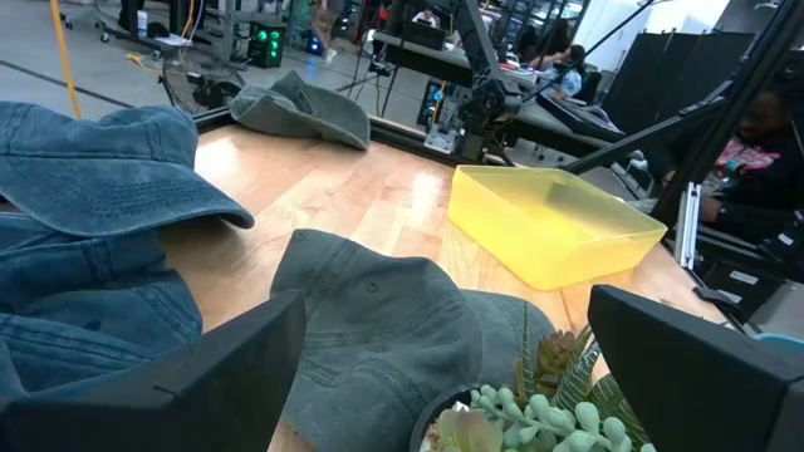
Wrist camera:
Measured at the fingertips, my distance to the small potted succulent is 0.075 m.
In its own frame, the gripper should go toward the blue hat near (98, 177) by 0.200 m to the left and 0.001 m up.
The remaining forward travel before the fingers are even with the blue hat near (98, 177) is 0.147 m.
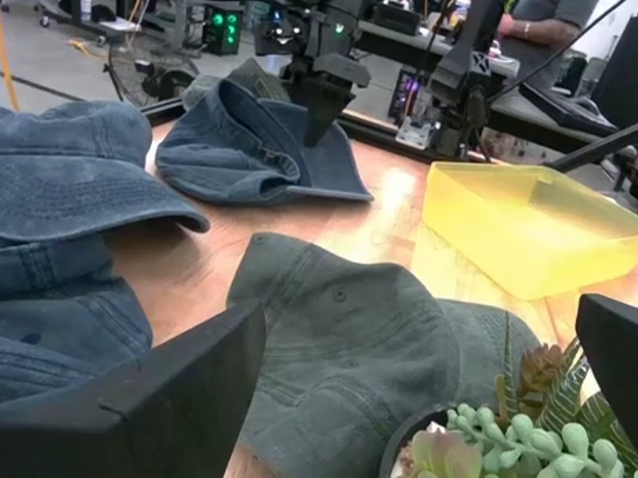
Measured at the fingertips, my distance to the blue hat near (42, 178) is 0.245 m.
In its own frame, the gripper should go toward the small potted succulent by 0.045 m to the right and 0.057 m down.
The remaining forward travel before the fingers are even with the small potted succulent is 0.018 m.
